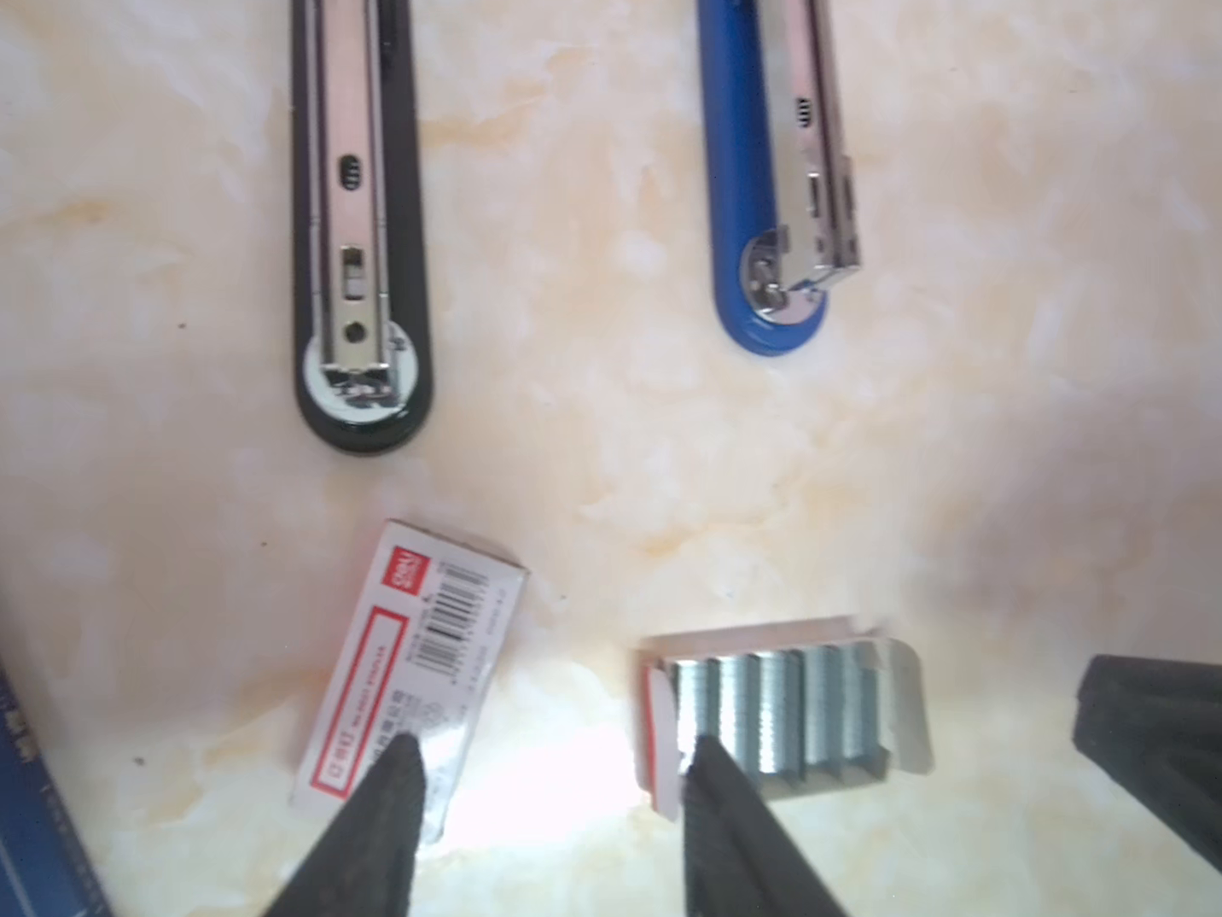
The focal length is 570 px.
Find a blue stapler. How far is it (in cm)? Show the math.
Pixel: (779, 169)
Edges: (706, 143), (842, 135)
Span in the image = √((842 − 706)² + (143 − 135)²) = 136 px
True span ≈ 4.1 cm
Distance = focal length × true span / span in the image = 570 × 4.1 / 136 = 17.2 cm
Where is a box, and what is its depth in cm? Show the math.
Pixel: (438, 599)
Edges: (337, 661), (479, 708)
Span in the image = √((479 − 337)² + (708 − 661)²) = 150 px
True span ≈ 3.8 cm
Distance = focal length × true span / span in the image = 570 × 3.8 / 150 = 14.4 cm
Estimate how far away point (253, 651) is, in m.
0.152
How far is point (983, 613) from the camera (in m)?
0.193
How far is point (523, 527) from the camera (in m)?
0.168
